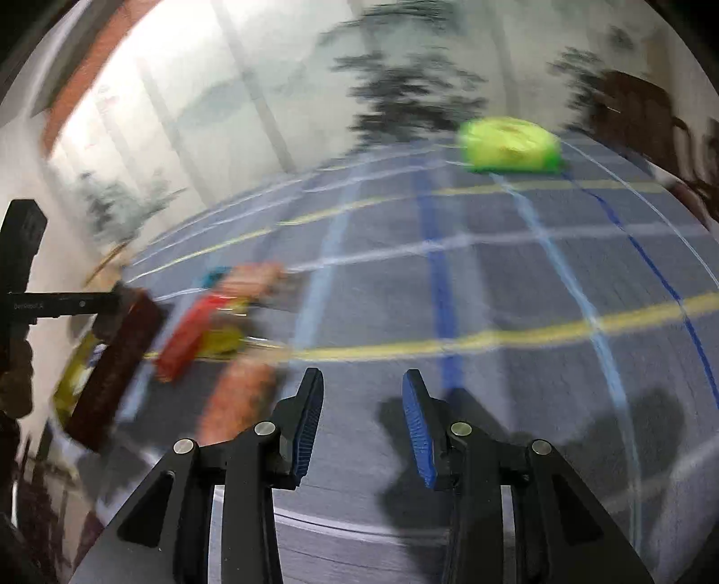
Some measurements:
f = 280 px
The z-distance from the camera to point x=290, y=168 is 109.1 cm.
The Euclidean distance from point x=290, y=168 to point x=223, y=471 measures 124.7 cm.
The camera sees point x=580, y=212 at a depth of 21.3 cm.
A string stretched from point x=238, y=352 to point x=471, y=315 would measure 18.7 cm.
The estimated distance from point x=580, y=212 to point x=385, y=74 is 92.1 cm.
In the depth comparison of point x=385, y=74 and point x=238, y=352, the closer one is point x=238, y=352.
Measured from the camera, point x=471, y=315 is 17.6 cm away.
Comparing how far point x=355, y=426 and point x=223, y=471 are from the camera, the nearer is point x=223, y=471.
